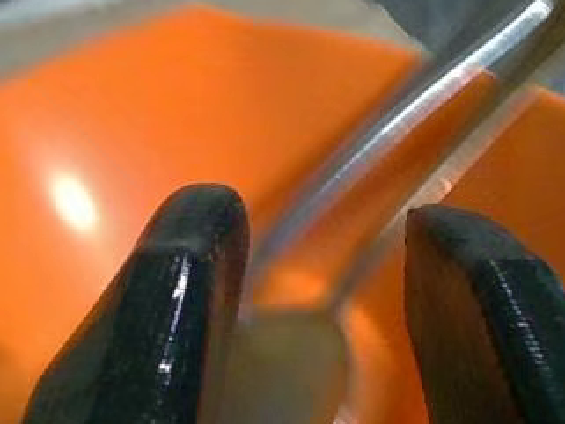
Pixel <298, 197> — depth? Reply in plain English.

Measured from the camera, pixel <298, 197> is 0.188 m away.

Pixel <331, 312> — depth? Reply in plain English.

Measured from the camera, pixel <331, 312> is 0.176 m away.

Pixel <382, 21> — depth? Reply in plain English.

Measured from the camera, pixel <382, 21> is 0.342 m away.

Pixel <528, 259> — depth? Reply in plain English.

Measured from the camera, pixel <528, 259> is 0.080 m away.

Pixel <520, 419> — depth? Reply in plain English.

Measured from the camera, pixel <520, 419> is 0.063 m away.

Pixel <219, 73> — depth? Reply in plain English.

Measured from the camera, pixel <219, 73> is 0.209 m away.

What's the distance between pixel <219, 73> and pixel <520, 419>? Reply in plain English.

The estimated distance from pixel <520, 419> to pixel <219, 73> is 0.162 m.

